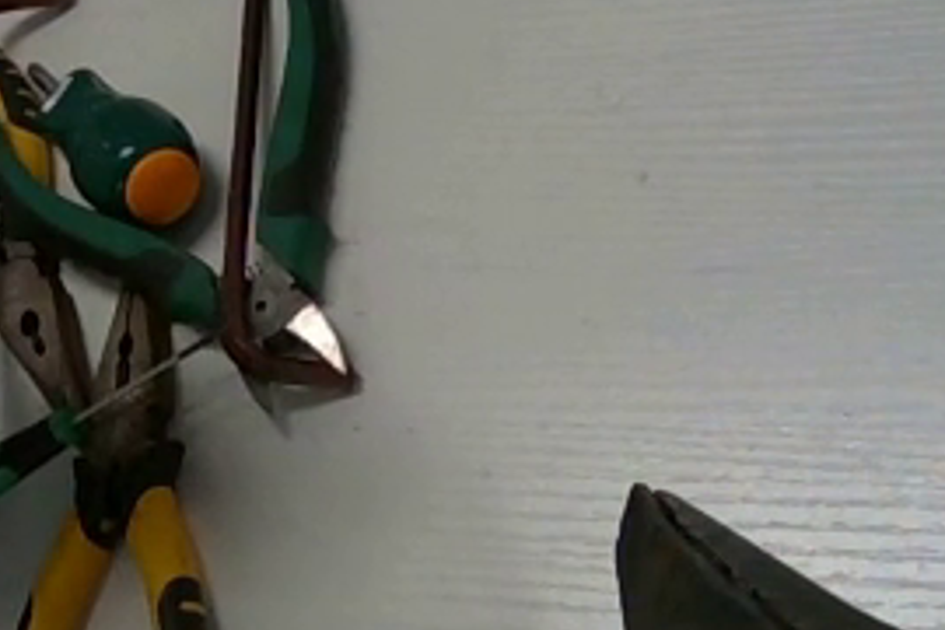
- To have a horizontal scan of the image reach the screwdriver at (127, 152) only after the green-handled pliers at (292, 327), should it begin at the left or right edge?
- Right
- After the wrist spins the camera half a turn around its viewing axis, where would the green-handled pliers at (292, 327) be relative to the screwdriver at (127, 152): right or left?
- Left
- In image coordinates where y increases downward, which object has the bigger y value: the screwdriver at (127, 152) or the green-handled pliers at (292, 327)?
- The green-handled pliers
